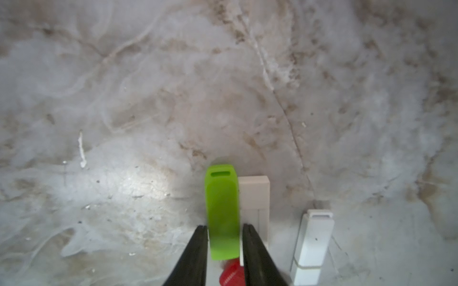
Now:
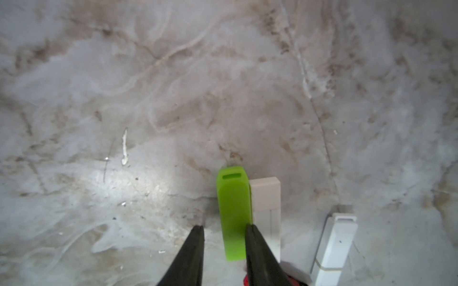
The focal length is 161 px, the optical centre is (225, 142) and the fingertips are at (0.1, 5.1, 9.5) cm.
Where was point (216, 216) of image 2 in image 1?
[185, 216]
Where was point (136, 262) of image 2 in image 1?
[107, 265]
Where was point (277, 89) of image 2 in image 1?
[236, 82]
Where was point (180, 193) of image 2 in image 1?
[145, 194]
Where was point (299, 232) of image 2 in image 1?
[274, 230]
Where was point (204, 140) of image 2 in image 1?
[163, 139]
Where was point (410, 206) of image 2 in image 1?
[393, 199]
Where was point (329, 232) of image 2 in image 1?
[304, 230]
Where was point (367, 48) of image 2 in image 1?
[331, 33]
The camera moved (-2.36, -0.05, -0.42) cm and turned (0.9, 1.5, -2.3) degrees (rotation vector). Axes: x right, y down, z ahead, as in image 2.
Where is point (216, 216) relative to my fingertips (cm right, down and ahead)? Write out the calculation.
In image 1: (185, 216)
Lens distortion: small
With the camera's turn undone = (185, 216) rotated by (-0.9, -1.5, 2.3) degrees = (177, 218)
Parallax in x = 177 - 216 = -39 px
Pixels from centre = 177 - 225 = -48 px
Depth = (focal length · move right - pixels from centre · move ahead) / parallax = (161 · (-2.36) - (-48) · (-0.42)) / (-39) = (-379.96 - 20.16) / (-39) = -400.12 / (-39) = 10.3 cm
Right of the camera ≈ -0.6 cm
Down from the camera ≈ 4.4 cm
From the fingertips = (right, down, depth) - fingertips = (-0.6, 4.4, 10.3) - (0.1, 5.1, 9.5) = (-0.7, -0.7, 0.8) cm
Would the fingertips close on that exact spot? maybe
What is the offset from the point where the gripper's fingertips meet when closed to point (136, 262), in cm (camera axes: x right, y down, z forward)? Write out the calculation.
In image 1: (107, 265)
Lens distortion: small
With the camera's turn undone = (107, 265) rotated by (-0.9, -1.5, 2.3) degrees = (94, 267)
Parallax in x = 94 - 136 = -42 px
Pixels from centre = 94 - 225 = -131 px
Depth = (focal length · move right - pixels from centre · move ahead) / parallax = (161 · (-2.36) - (-131) · (-0.42)) / (-42) = (-379.96 - 55.02) / (-42) = -434.98 / (-42) = 10.4 cm
Right of the camera ≈ -5.8 cm
Down from the camera ≈ 7.3 cm
From the fingertips = (right, down, depth) - fingertips = (-5.8, 7.3, 10.4) - (0.1, 5.1, 9.5) = (-5.9, 2.2, 0.9) cm
Would the fingertips close on that exact spot? no
